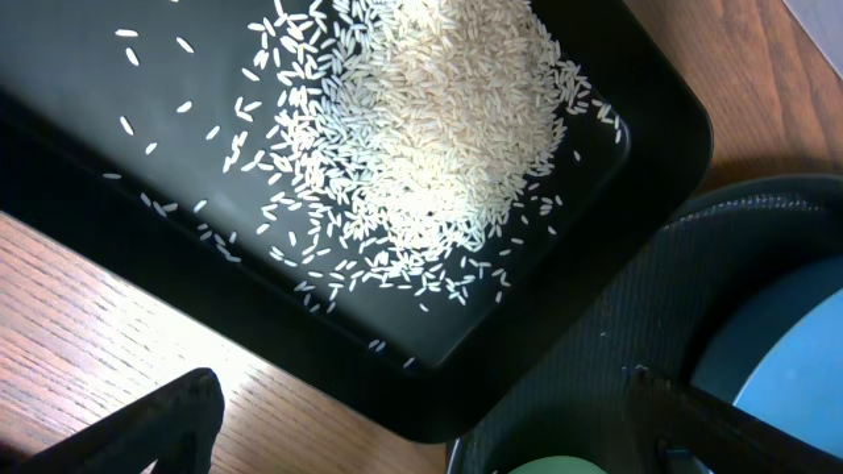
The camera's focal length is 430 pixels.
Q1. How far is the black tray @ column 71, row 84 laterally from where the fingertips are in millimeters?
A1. 131 millimetres left to line up with the black tray @ column 71, row 84.

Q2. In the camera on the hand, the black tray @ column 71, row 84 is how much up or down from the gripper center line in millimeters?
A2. I'd say 54 millimetres up.

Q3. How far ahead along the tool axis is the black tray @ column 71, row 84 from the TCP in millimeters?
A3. Around 96 millimetres forward.

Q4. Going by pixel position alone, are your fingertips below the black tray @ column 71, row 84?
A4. Yes.

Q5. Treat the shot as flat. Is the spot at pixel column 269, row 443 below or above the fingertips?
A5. The spot at pixel column 269, row 443 appears below the fingertips in the shot.

